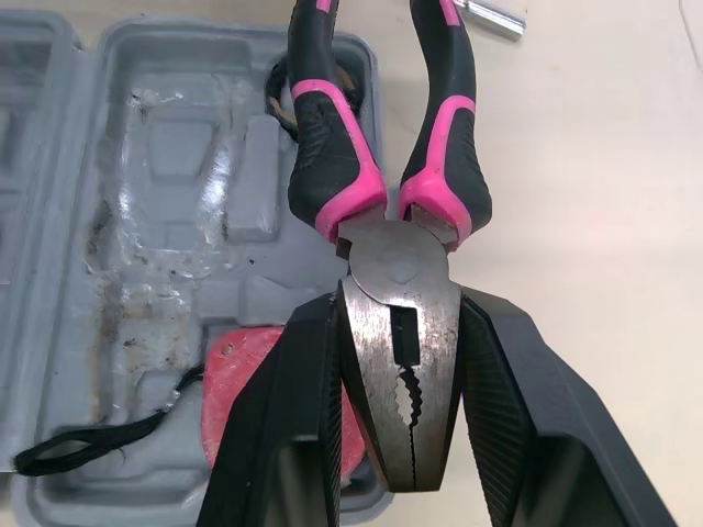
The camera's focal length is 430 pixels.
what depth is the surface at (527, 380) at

6.2 cm

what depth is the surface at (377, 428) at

7.6 cm

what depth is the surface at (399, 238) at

9.3 cm

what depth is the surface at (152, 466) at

15.6 cm

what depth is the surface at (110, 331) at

16.3 cm

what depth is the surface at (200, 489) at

15.4 cm

